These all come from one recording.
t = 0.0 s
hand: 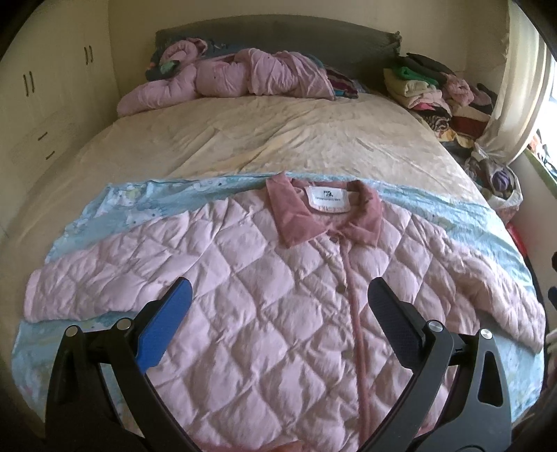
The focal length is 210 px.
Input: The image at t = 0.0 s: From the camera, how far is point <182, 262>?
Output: About 30.5 cm.
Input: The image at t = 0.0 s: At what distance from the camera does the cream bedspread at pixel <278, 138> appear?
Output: About 66.0 cm.
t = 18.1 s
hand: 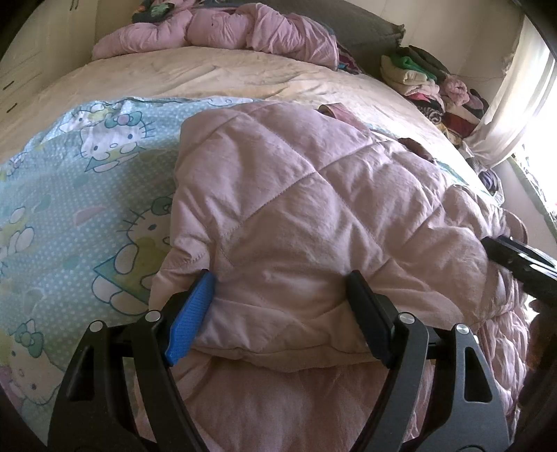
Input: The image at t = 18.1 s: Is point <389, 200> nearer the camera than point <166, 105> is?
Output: Yes.
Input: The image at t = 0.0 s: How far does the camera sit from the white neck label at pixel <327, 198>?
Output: About 42.7 cm.
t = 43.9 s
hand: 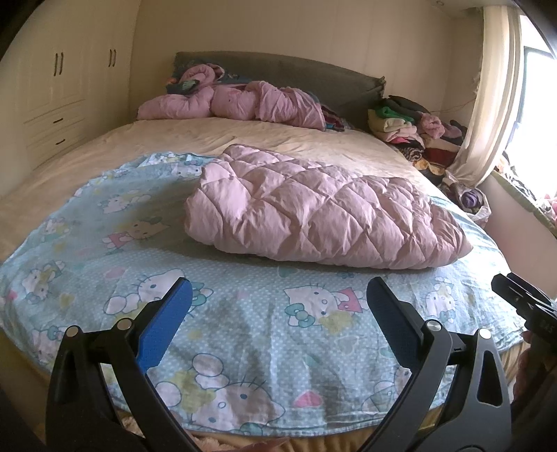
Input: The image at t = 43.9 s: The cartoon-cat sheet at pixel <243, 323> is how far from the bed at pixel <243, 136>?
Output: About 90.6 cm.
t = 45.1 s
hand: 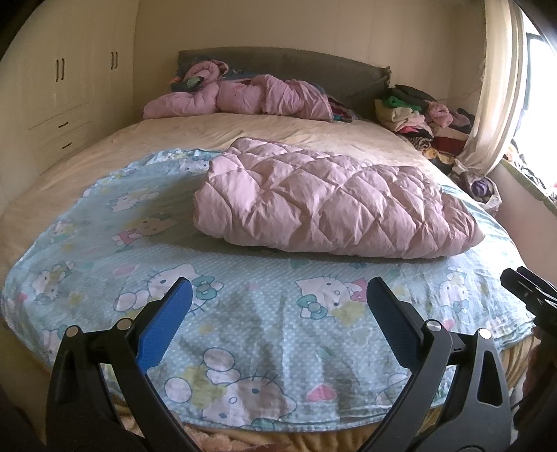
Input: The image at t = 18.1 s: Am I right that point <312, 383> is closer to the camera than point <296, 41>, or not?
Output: Yes.
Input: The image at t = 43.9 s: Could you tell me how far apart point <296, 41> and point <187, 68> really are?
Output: About 117.1 cm.
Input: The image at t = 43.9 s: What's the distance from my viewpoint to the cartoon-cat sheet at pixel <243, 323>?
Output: About 23.3 cm.
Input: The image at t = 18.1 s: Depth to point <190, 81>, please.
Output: About 36.9 cm.
